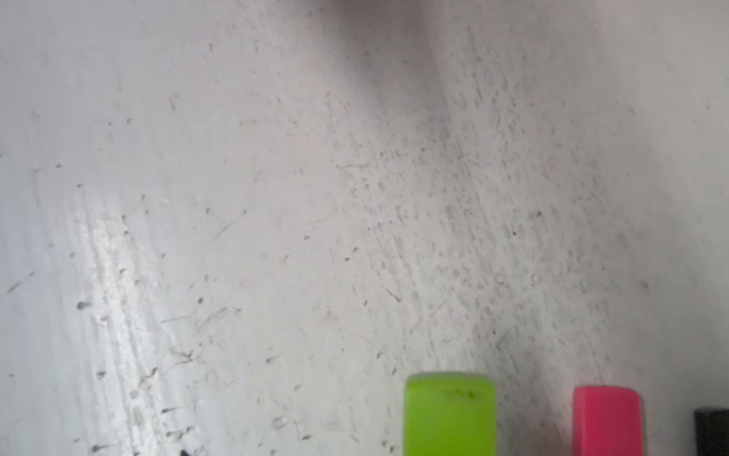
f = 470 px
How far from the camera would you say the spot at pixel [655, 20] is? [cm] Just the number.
16.8
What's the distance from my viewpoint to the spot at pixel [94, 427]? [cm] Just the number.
14.0
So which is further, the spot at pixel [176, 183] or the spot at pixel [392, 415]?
spot at pixel [176, 183]
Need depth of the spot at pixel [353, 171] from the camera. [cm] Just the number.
15.6
